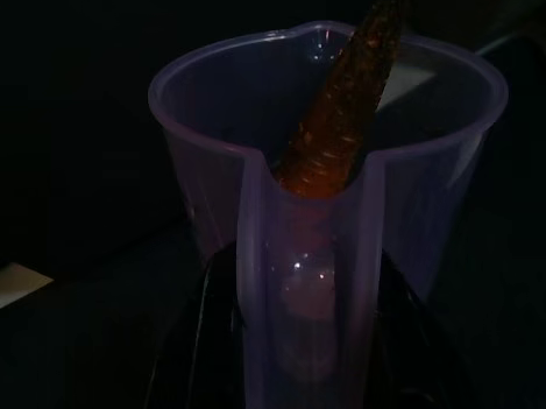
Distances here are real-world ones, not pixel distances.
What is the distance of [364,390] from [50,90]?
306 mm

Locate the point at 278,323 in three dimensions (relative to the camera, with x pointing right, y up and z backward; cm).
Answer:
(0.1, -2.2, -8.9)

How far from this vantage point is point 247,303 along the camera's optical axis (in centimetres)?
8.0

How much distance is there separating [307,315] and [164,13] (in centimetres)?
27.4

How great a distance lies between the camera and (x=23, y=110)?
1.015 feet

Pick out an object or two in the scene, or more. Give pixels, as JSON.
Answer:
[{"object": "orange carrot", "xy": [345, 107]}]

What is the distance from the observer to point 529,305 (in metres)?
0.630

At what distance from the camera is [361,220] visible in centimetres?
8.4

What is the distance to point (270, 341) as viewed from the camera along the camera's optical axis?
0.292 feet

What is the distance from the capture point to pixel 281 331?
0.293 ft

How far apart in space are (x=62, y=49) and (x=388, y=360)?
28.9 cm

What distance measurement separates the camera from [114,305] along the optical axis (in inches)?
25.15

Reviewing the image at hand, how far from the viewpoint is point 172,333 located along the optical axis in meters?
0.075

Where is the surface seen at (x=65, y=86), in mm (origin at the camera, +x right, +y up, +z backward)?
(-144, 81, -312)
